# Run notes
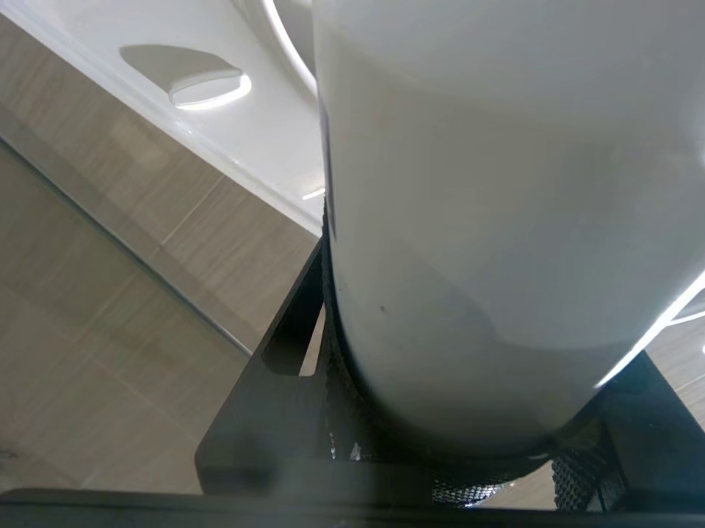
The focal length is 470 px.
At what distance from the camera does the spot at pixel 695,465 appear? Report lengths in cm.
6
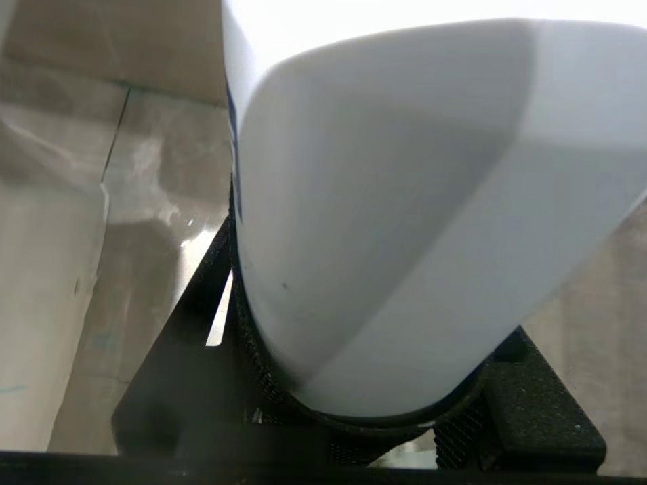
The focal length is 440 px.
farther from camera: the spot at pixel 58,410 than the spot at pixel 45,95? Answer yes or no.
no
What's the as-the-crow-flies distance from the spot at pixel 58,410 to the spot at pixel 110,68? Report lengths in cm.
41
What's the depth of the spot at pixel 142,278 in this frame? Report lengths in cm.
51
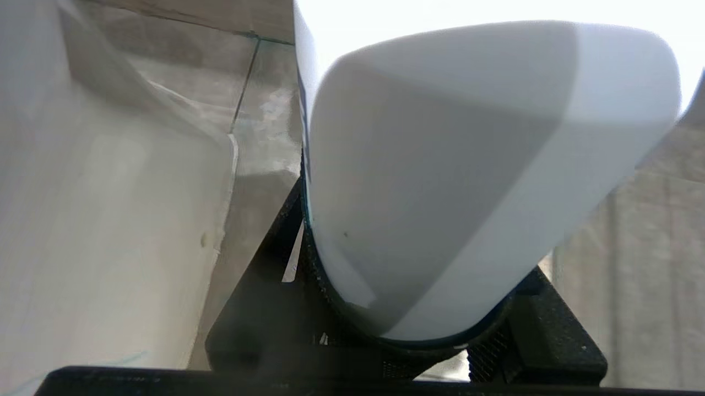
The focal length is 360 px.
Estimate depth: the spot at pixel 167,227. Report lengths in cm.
29
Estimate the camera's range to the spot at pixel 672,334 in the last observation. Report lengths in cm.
36
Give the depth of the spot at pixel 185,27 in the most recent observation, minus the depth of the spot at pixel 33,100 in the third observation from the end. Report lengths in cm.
-13
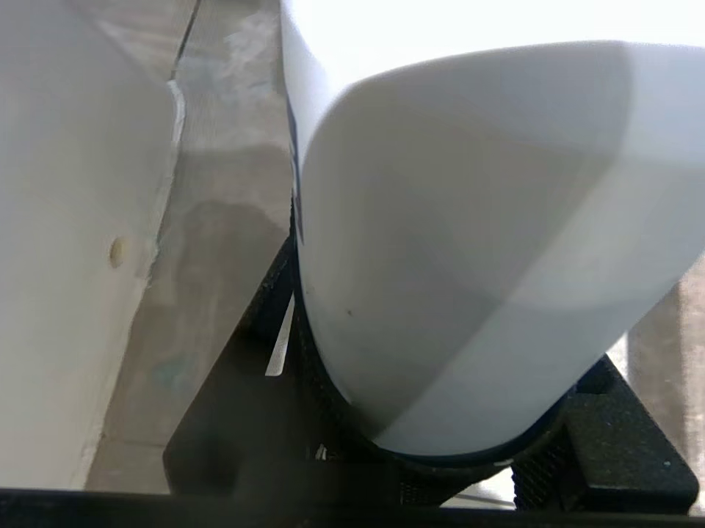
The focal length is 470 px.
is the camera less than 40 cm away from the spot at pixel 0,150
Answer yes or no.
yes
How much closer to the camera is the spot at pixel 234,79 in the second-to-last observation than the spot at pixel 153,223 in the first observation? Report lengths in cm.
20
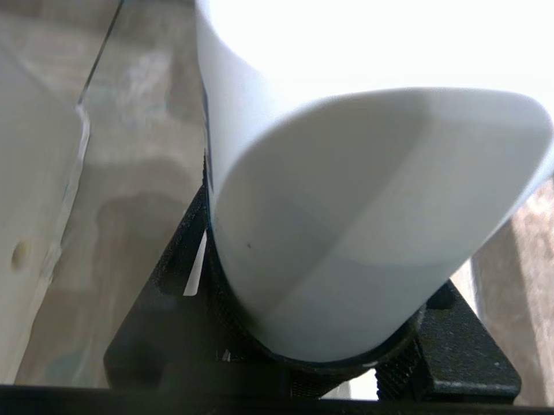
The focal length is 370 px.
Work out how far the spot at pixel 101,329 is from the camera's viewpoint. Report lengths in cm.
23
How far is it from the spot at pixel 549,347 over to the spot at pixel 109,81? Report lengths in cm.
36
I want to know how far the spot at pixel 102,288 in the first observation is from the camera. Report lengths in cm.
62
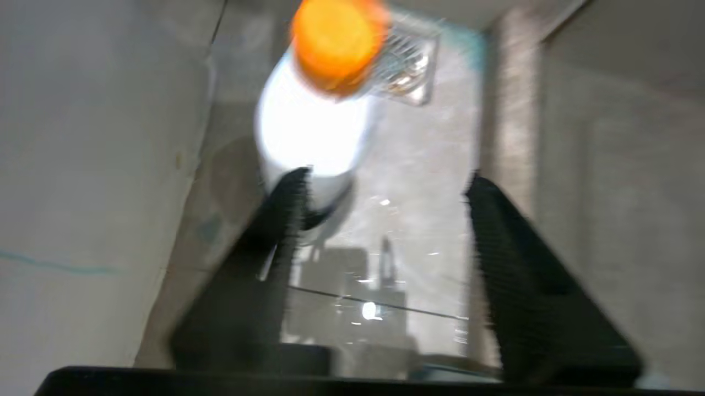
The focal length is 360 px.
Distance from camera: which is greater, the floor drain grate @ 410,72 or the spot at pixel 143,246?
floor drain grate @ 410,72
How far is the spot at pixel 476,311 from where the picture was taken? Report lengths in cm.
37
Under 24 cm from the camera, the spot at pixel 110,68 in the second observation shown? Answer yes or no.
no
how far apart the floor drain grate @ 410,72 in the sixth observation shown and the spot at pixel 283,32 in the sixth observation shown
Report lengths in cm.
16
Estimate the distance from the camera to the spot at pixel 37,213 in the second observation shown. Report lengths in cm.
37
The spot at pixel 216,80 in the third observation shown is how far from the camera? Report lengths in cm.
44
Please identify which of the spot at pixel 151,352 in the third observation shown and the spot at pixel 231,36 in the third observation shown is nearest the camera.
spot at pixel 151,352 in the third observation shown
